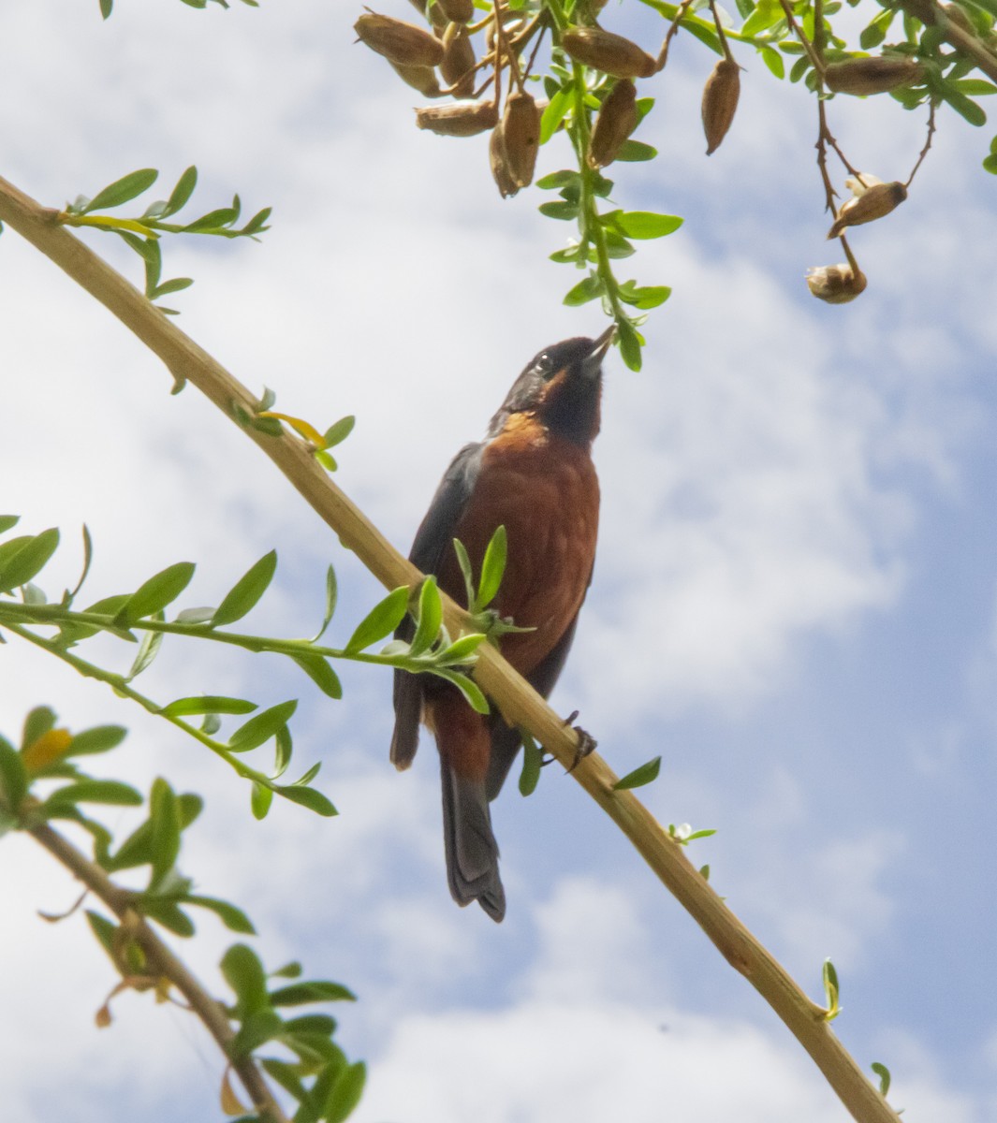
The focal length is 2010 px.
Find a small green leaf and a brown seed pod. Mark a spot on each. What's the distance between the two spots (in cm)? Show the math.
Small green leaf: at (163, 830), depth ~ 39.3 cm
Brown seed pod: at (608, 52), depth ~ 52.7 cm
Offset across the image ~ 20.8 cm
Depth offset = 52.7 - 39.3 = 13.4 cm
Distance = sqrt(offset across the image**2 + depth offset**2) = sqrt(20.8**2 + 13.4**2) = 24.7 cm
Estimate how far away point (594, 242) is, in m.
0.577
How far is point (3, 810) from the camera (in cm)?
38.9
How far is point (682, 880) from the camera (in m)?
0.508
